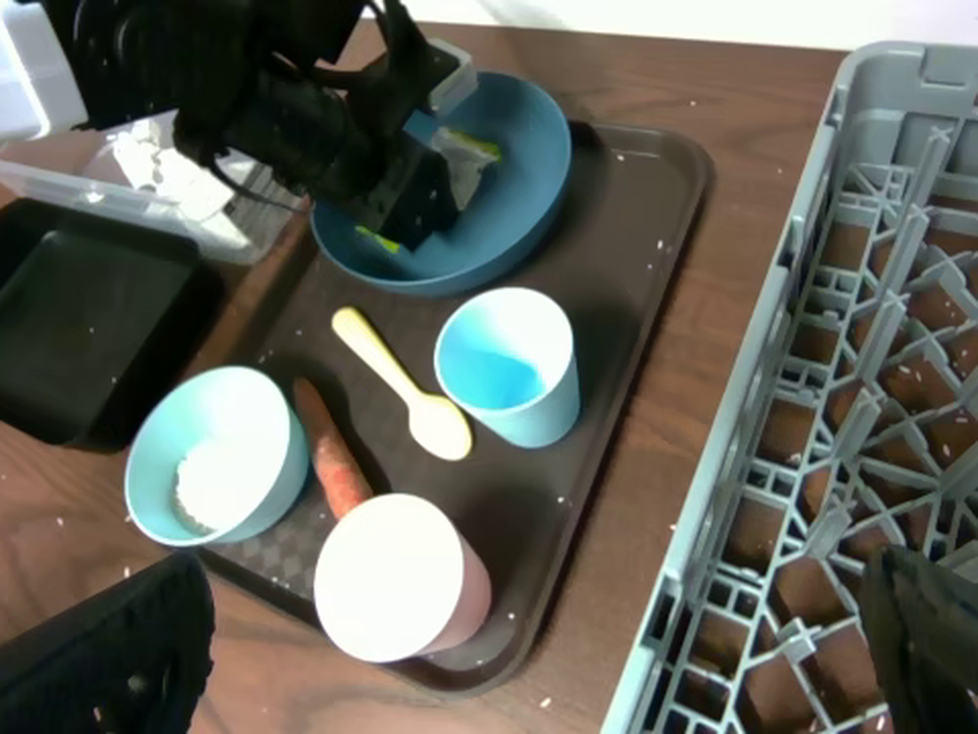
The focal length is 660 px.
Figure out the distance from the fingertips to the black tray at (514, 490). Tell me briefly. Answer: Around 31.4 cm, I'd say.
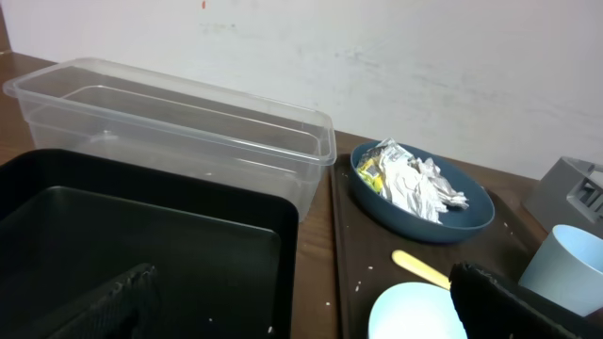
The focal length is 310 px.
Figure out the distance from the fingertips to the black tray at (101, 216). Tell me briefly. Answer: Around 28.4 cm, I'd say.
